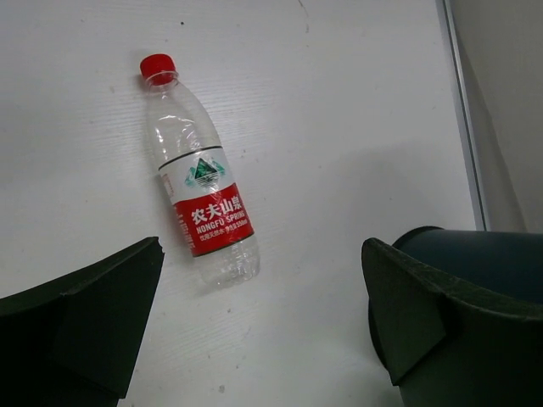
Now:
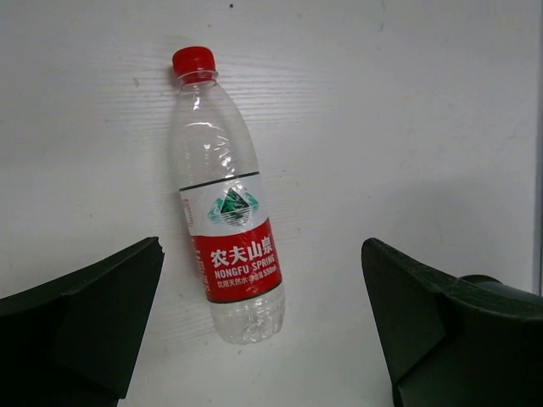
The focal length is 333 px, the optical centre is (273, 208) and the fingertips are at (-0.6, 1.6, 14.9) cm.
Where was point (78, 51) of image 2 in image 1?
[63, 69]
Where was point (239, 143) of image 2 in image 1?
[203, 125]
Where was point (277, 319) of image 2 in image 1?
[254, 264]
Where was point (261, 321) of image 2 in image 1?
[240, 265]
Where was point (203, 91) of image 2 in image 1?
[168, 90]
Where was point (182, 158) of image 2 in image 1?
[158, 144]
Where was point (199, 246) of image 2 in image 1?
[181, 210]
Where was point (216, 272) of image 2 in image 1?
[198, 228]
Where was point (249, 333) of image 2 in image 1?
[232, 276]
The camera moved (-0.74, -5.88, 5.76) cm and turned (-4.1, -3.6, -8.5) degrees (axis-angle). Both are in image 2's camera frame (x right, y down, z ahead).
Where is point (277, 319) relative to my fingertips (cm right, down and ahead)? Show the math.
Match in image 1: (254, 264)
Lens distortion: small
Without the rotation = (254, 264) rotated by (4.1, 3.6, 8.5) degrees = (269, 238)
Shift in y = 238 - 319 = -81 px
Pixels from centre = 238 - 208 = 30 px
Depth = (focal length · move down - pixels from centre · move ahead) / shift = (333 · (-5.88) - 30 · 5.76) / (-81) = (-1958.04 - 172.8) / (-81) = -2130.84 / (-81) = 26.3 cm
Right of the camera = (x - centre x) · depth / focal length = (277 - 273) · 26.3 / 333 = 0.3 cm
Down from the camera = (y - centre y) · depth / focal length = (319 - 208) · 26.3 / 333 = 8.8 cm
From the fingertips = (right, down, depth) - fingertips = (0.3, 8.8, 26.3) - (-0.6, 1.6, 14.9) = (0.9, 7.2, 11.4) cm
Between the fingers? no
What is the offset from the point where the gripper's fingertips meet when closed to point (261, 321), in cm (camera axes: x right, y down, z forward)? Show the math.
Match in image 1: (240, 265)
Lens distortion: small
Without the rotation = (240, 265) rotated by (4.1, 3.6, 8.5) degrees = (255, 237)
Shift in y = 237 - 321 = -84 px
Pixels from centre = 237 - 208 = 29 px
Depth = (focal length · move down - pixels from centre · move ahead) / shift = (333 · (-5.88) - 29 · 5.76) / (-84) = (-1958.04 - 167.04) / (-84) = -2125.08 / (-84) = 25.3 cm
Right of the camera = (x - centre x) · depth / focal length = (261 - 273) · 25.3 / 333 = -0.9 cm
Down from the camera = (y - centre y) · depth / focal length = (321 - 208) · 25.3 / 333 = 8.6 cm
From the fingertips = (right, down, depth) - fingertips = (-0.9, 8.6, 25.3) - (-0.6, 1.6, 14.9) = (-0.3, 7.0, 10.4) cm
Between the fingers? no
